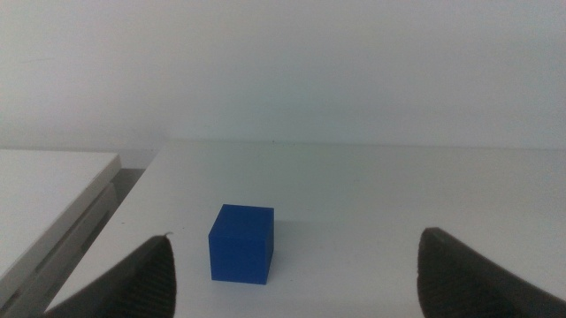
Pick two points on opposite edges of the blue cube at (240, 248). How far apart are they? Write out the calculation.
Real size ≈ 6.9 cm
Edge pixels: (238, 282), (243, 206)
Size in the image = √((243 − 238)² + (282 − 206)²) = 76 px
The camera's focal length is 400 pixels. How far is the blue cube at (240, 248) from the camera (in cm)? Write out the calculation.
Distance = focal length × real size ÷ size in the image = 400 × 6.9 ÷ 76 = 36.3 cm
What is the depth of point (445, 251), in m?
0.099
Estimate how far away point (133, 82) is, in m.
0.614
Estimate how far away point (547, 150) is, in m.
0.631
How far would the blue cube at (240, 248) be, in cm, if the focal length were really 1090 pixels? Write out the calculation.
Distance = focal length × real size ÷ size in the image = 1090 × 6.9 ÷ 76 = 99.0 cm
